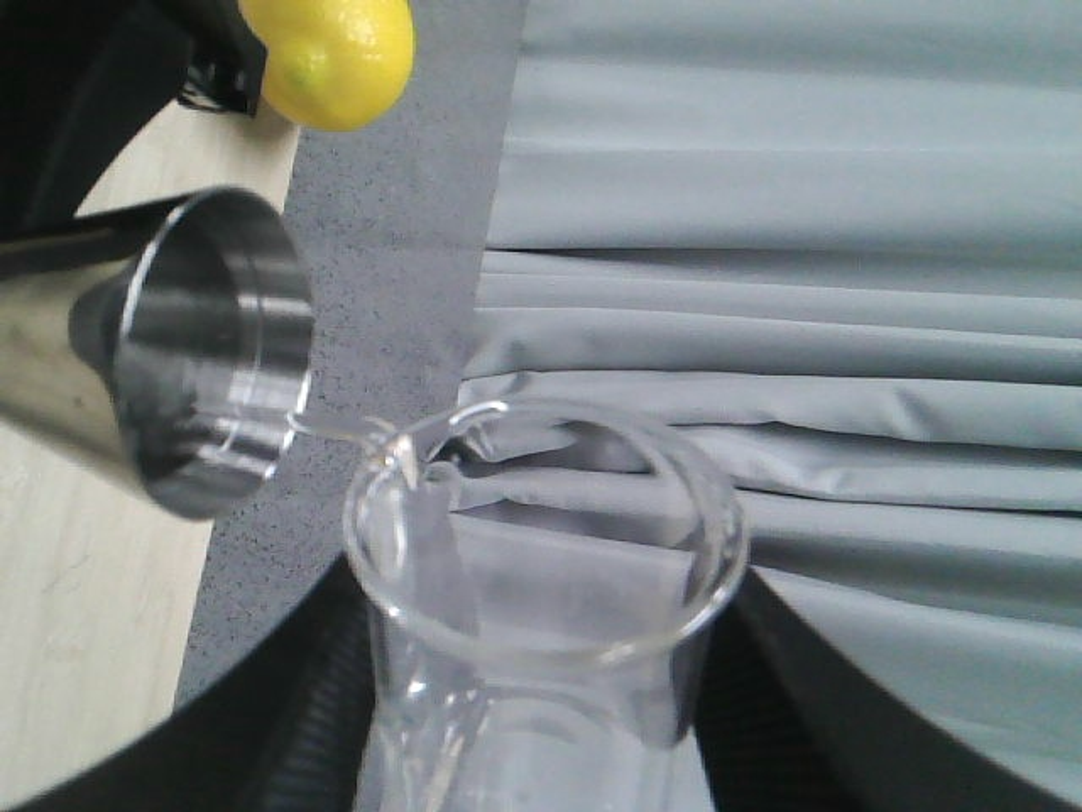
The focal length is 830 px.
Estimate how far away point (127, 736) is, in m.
0.300
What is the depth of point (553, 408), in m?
0.122
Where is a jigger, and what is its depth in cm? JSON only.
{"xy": [156, 320], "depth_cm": 11.3}
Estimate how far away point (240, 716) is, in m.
0.075
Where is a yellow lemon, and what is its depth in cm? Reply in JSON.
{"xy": [340, 54], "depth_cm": 28.9}
